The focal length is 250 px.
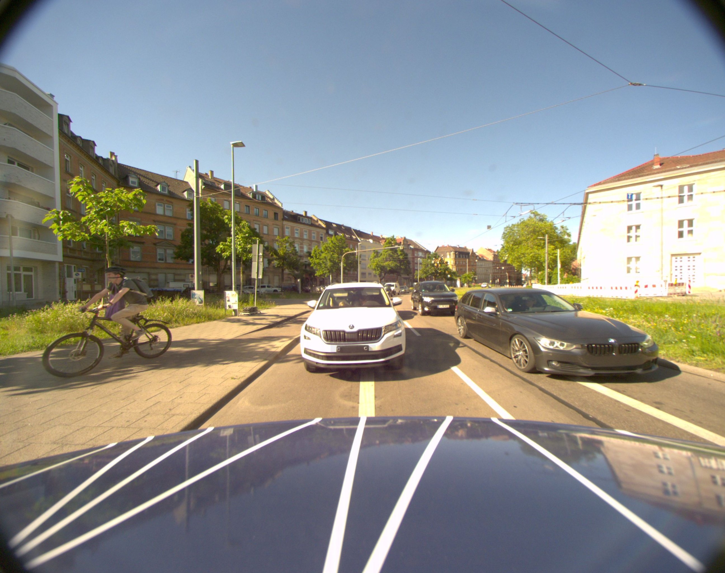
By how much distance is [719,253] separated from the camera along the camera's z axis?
2476 cm

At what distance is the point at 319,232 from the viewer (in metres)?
64.8

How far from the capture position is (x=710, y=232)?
25012 mm

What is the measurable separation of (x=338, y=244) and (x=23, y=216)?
34.1 m

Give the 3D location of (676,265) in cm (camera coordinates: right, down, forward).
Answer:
(3272, -245, 2665)

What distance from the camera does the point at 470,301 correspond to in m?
6.87

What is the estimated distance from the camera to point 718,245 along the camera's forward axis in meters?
24.8

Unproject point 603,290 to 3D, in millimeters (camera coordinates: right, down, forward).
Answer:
(19504, 109, 20753)

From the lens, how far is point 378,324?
14.4 ft

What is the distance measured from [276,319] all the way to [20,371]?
8171 mm

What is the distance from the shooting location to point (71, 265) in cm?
2568

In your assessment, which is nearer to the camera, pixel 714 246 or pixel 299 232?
pixel 714 246

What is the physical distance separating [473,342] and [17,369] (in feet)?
31.0

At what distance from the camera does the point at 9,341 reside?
23.7ft

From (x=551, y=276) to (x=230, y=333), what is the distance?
47.7 m

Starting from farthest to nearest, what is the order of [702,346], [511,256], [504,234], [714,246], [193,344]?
[504,234] > [511,256] > [714,246] > [193,344] > [702,346]

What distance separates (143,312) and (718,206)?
44346 mm

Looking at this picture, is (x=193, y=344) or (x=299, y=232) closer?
(x=193, y=344)

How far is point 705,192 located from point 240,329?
4299 centimetres

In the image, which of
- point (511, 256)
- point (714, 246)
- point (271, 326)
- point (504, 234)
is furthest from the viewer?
point (504, 234)

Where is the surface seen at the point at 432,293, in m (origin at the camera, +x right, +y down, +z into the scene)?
(3.41, 0.22, 12.75)

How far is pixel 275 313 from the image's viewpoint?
1524 cm

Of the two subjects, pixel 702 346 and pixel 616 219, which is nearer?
pixel 702 346
